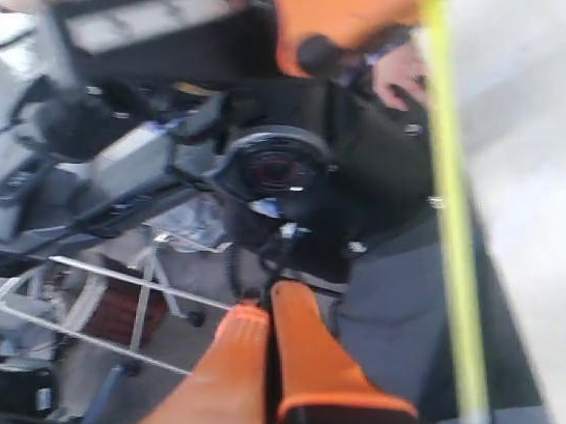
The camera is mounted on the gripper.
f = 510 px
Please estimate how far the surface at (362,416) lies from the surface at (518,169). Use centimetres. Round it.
31
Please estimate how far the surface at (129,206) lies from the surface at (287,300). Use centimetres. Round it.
33
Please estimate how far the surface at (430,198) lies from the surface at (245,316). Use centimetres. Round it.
28
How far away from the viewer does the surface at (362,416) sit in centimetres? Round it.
7
